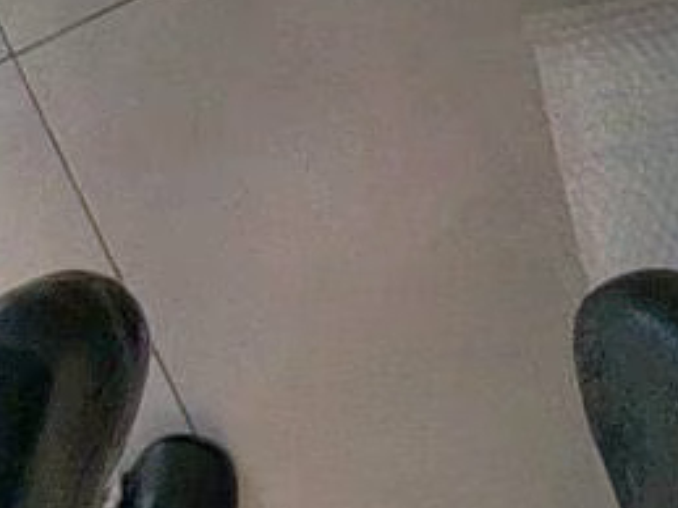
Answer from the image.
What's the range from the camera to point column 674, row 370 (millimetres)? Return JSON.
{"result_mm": 84}
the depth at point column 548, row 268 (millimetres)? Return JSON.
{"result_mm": 685}
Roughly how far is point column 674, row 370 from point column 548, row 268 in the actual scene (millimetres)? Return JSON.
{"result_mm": 610}
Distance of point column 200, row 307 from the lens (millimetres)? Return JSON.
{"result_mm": 663}
